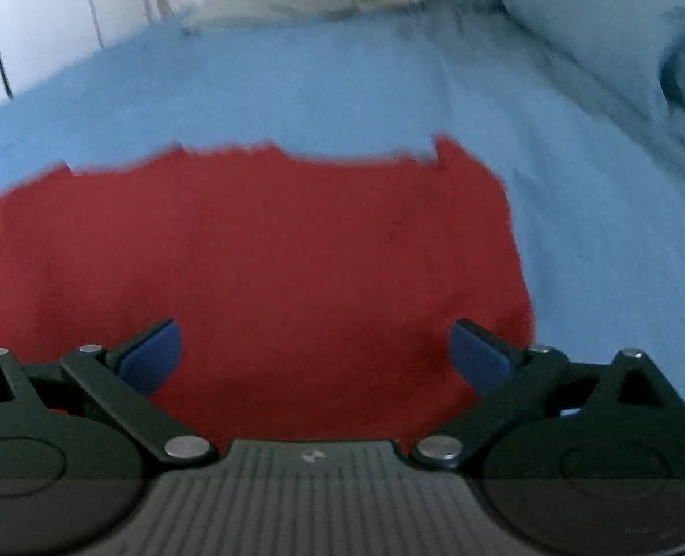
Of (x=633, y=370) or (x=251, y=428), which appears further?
(x=251, y=428)

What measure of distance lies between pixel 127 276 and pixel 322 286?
0.123 meters

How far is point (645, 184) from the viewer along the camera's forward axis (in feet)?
0.906

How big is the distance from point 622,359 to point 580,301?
139 millimetres

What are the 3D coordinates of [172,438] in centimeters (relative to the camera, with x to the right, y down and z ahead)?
(-2.7, 2.7, 6.4)

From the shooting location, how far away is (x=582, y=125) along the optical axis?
356 mm

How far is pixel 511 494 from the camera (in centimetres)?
5.1

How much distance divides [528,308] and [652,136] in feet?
0.886

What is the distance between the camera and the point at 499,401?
75 mm

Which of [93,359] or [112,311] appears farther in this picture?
[112,311]

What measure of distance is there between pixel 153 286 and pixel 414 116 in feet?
1.052

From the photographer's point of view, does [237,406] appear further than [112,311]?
No

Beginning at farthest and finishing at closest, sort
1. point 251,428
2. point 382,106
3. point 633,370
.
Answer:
point 382,106 > point 251,428 > point 633,370

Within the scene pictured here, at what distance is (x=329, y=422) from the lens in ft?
0.536

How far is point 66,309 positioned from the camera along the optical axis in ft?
0.731

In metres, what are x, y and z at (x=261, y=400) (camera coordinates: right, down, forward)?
(-0.033, 0.051, 0.172)

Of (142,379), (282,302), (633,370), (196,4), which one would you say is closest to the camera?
(633,370)

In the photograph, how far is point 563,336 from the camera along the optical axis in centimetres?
18.7

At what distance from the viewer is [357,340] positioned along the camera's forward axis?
0.636 ft

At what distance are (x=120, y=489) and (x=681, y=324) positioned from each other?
0.247m

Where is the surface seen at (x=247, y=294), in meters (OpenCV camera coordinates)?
(-0.050, 0.009, 0.222)

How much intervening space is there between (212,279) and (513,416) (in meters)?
0.195

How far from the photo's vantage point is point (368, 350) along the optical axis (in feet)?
0.622
